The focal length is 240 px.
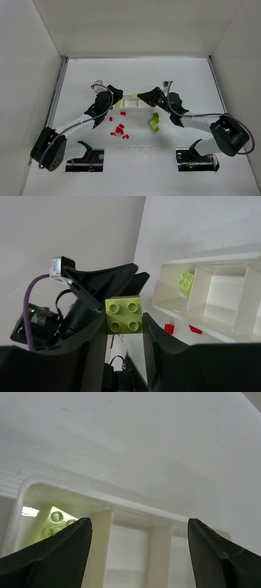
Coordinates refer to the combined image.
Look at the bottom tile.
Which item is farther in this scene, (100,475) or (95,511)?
(100,475)

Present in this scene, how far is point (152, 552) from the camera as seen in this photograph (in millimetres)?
302

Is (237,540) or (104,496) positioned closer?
(104,496)

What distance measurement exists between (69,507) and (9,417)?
101mm

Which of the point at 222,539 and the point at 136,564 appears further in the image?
the point at 136,564

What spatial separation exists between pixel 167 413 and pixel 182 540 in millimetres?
198

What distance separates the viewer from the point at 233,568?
0.072 metres

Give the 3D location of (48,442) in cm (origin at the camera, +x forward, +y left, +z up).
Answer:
(25.7, 8.3, 4.9)

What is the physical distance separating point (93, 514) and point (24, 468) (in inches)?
3.06

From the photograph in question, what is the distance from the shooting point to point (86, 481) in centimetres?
27.6

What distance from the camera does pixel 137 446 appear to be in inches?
13.04

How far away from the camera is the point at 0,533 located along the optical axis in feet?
0.713

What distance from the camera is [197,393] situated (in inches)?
17.51

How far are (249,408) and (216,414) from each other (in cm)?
16.8

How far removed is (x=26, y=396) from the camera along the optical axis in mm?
251

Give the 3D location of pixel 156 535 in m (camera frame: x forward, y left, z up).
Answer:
(0.303, -0.033, -0.058)

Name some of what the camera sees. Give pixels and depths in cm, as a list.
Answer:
- tray [76, 491]: 20.0 cm

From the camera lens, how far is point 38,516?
0.228 m
